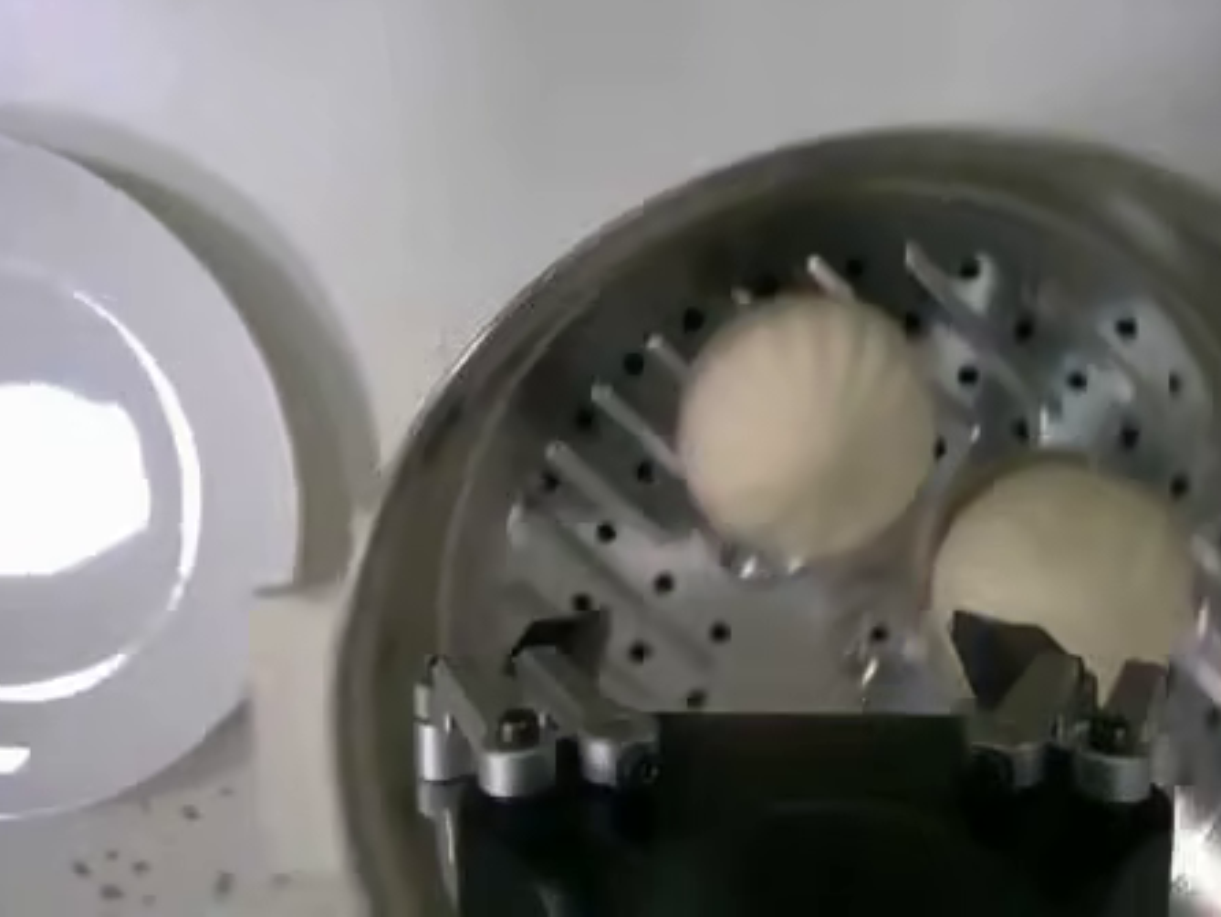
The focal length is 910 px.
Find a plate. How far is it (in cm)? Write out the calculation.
Pixel: (78, 485)
Opposite edges: (76, 165), (76, 806)
Size in the image = 806 - 165 = 641 px
True size ≈ 30.1 cm
Distance from the camera = focal length * true size / size in the image = 910 * 30.1 / 641 = 42.7 cm
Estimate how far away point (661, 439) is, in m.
0.285
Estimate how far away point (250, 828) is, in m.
0.463
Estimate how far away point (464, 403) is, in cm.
22.8
